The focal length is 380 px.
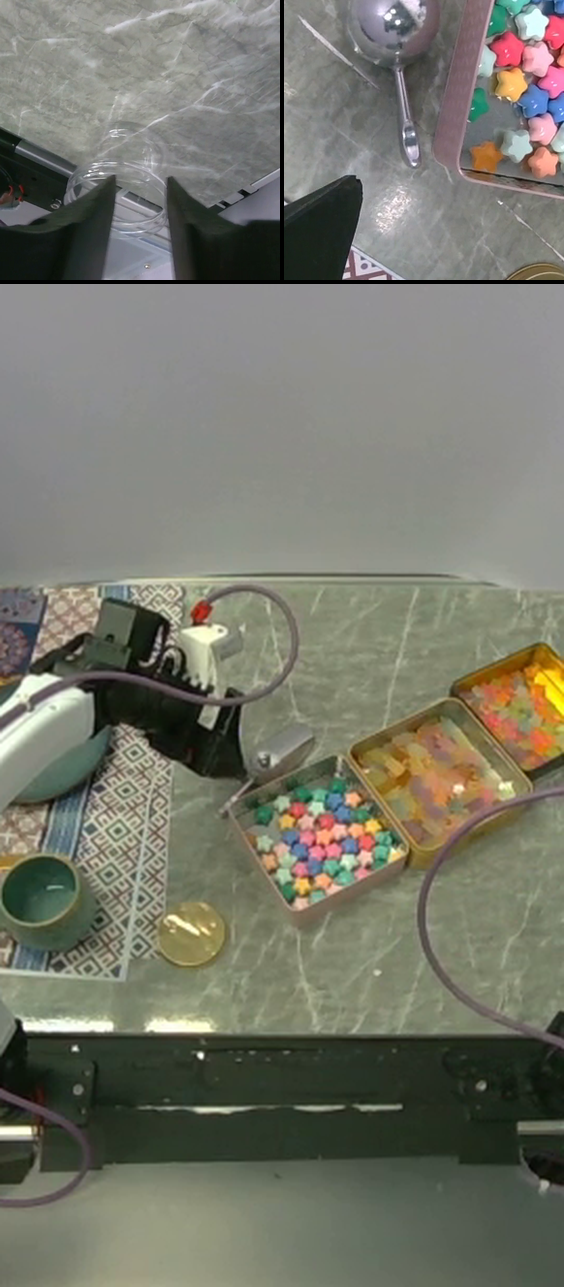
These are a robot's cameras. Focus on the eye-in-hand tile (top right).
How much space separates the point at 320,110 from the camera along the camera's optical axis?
0.804 ft

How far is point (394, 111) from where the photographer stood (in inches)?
10.09

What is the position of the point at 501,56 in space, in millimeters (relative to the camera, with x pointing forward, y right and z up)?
(253, 53, 57)

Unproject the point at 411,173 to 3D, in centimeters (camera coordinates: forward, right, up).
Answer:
(26.5, -0.8, -2.3)

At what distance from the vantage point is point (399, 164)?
0.860 feet

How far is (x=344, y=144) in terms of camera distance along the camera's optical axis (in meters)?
0.251

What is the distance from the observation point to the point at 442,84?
0.858ft

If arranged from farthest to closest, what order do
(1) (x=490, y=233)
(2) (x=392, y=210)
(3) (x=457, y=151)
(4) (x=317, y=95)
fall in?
(1) (x=490, y=233), (2) (x=392, y=210), (4) (x=317, y=95), (3) (x=457, y=151)

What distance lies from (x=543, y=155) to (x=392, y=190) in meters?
0.109

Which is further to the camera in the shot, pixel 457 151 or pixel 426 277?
pixel 426 277

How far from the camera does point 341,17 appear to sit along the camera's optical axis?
237mm

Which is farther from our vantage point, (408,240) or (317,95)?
(408,240)

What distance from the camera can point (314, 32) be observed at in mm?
238

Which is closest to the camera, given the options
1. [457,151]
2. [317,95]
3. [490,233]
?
[457,151]

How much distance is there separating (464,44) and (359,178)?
11.0 cm

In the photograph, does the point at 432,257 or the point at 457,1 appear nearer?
the point at 457,1

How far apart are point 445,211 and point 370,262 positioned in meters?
0.061

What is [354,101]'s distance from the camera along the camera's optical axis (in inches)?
9.81

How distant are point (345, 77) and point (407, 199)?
90mm

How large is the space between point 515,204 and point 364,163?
0.387 ft

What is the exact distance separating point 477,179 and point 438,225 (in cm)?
6.2

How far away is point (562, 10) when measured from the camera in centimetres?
25.5

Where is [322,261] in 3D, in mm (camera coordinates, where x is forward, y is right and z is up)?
(119, -30, -36)
